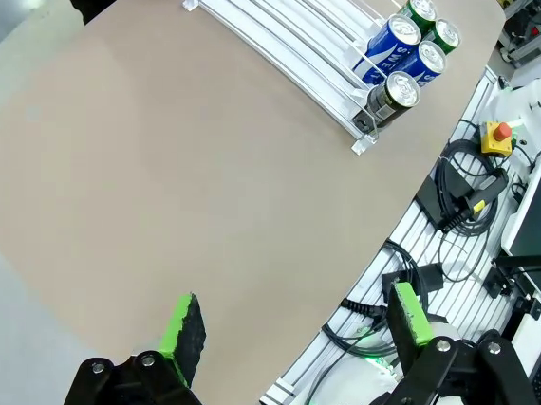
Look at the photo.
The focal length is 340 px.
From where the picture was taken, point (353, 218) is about 51 centimeters away.
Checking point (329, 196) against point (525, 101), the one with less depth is point (329, 196).
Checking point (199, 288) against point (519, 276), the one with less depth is point (199, 288).
